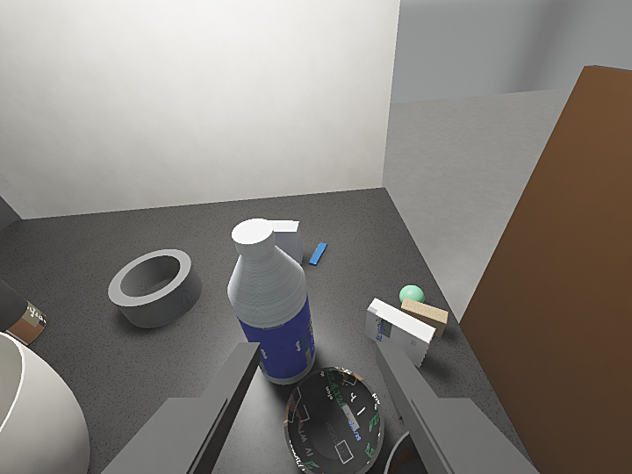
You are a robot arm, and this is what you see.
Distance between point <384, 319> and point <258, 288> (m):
0.15 metres
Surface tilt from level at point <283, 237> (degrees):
90 deg
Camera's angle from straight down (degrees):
51 deg
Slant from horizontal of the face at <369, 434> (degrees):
49 deg
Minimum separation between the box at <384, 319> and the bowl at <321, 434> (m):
0.06 metres
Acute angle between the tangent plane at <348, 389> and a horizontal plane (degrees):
49 deg
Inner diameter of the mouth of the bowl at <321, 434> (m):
0.08 metres
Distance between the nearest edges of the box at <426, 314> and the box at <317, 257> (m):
0.14 metres
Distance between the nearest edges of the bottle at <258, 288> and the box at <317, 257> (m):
0.11 metres
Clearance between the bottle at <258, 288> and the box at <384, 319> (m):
0.06 metres
